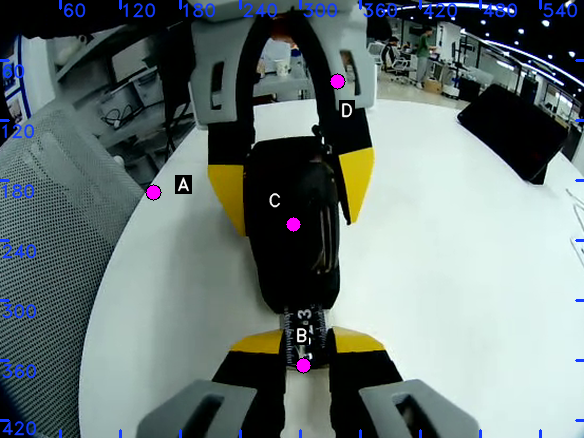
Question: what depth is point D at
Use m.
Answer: 0.096 meters

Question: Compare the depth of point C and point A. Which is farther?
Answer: Point A

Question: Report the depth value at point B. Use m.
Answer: 0.099 meters

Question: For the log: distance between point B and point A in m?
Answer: 0.261 meters

